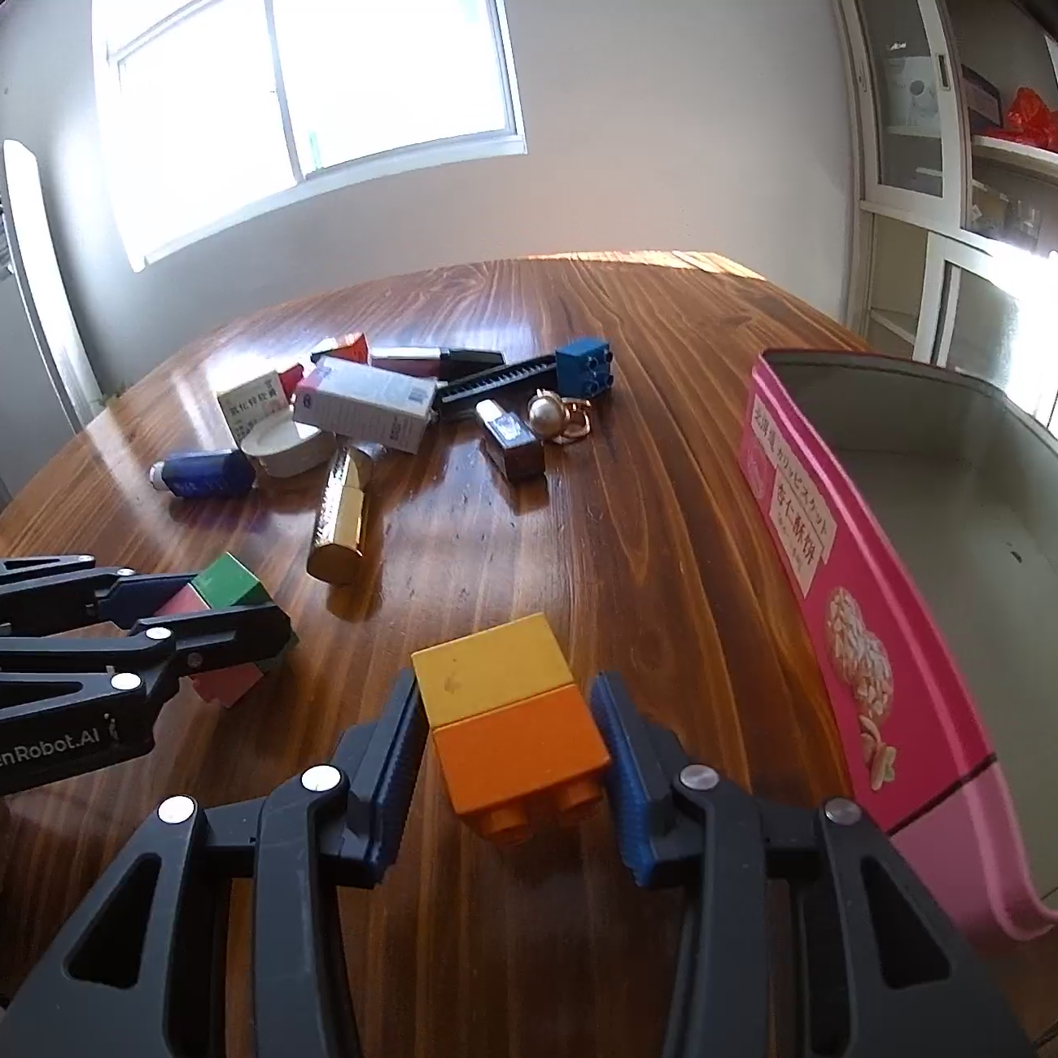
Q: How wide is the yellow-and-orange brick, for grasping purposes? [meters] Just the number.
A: 0.031
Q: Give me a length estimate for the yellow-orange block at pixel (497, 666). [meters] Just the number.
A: 0.031
